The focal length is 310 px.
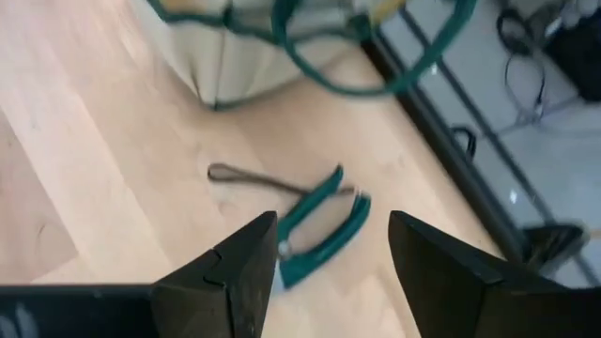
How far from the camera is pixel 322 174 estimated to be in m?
0.270

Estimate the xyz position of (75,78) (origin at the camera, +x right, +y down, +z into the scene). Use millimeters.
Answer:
(-181, -73, 237)

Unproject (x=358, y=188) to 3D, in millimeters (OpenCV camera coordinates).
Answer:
(52, 17, 275)

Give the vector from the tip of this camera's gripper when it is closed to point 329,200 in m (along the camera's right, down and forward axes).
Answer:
(0.013, 0.009, 0.155)

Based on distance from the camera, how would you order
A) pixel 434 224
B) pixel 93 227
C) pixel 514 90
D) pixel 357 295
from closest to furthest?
pixel 93 227 → pixel 357 295 → pixel 434 224 → pixel 514 90

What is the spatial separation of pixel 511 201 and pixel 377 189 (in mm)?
1478

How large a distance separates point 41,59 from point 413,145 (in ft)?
1.090

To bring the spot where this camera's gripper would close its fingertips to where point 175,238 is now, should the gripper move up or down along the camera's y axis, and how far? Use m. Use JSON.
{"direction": "down", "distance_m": 0.033}

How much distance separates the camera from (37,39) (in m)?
0.237

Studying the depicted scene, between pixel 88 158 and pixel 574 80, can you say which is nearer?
pixel 88 158

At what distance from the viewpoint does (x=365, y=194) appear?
0.903ft

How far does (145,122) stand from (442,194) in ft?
0.920

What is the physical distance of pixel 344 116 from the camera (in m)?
0.291

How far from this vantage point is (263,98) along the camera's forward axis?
275mm

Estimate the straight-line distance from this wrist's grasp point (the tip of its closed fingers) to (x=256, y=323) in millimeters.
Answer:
44

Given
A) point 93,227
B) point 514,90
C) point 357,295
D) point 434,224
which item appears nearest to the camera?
point 93,227

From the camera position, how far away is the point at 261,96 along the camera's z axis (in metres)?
0.276

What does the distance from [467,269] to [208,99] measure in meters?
0.223

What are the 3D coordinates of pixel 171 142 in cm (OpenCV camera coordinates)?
(-10.6, -2.2, 24.3)

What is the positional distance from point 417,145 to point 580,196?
1841 millimetres

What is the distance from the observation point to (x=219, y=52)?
0.187 metres

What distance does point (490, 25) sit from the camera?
1729 millimetres

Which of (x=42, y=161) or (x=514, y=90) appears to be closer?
(x=42, y=161)

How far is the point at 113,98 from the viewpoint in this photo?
240mm

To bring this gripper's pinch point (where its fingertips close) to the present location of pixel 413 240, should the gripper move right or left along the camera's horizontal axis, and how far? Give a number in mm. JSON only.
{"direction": "right", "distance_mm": 20}

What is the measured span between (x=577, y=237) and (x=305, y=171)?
0.875 ft

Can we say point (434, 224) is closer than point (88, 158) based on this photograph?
No
